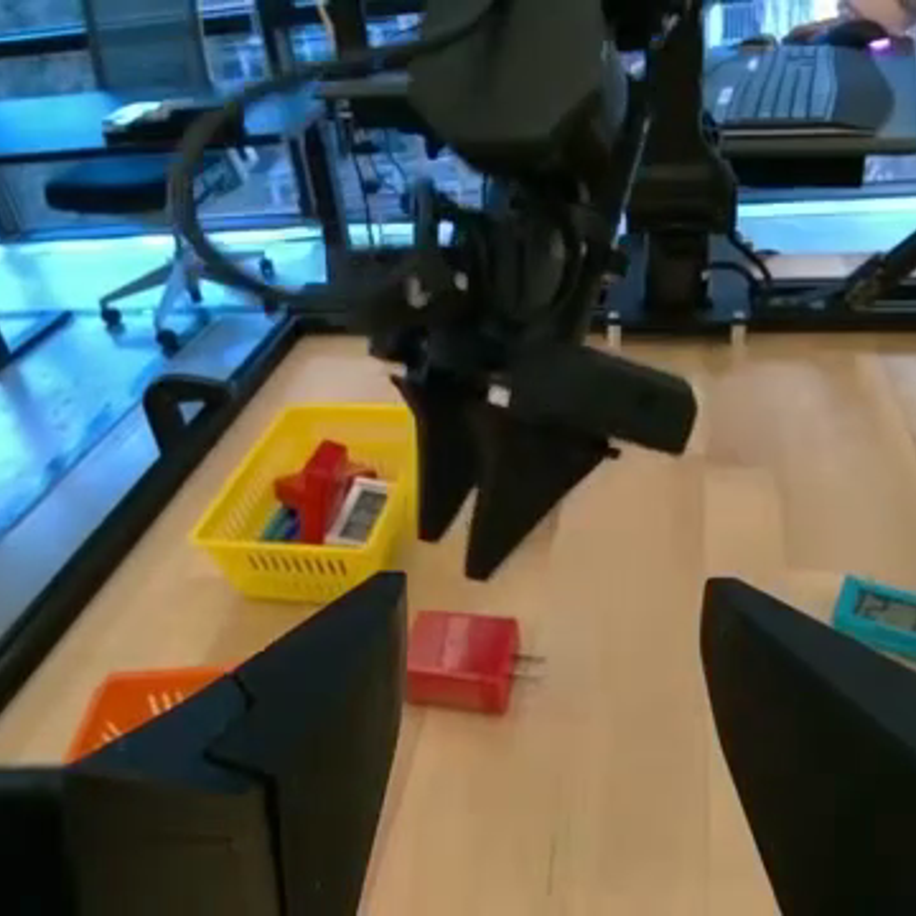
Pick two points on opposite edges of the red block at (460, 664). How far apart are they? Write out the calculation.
True size ~ 4.9 cm
Opposite edges: (456, 708), (466, 614)
Size in the image = sqrt((466 - 456)**2 + (708 - 614)**2) = 95 px
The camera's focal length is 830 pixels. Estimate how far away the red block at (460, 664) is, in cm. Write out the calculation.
Depth = focal length * true size / size in the image = 830 * 4.9 / 95 = 42.8 cm
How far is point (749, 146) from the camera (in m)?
0.97
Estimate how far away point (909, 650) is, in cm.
42.0
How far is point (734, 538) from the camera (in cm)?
51.1
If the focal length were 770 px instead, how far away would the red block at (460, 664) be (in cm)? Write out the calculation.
Depth = focal length * true size / size in the image = 770 * 4.9 / 95 = 39.7 cm
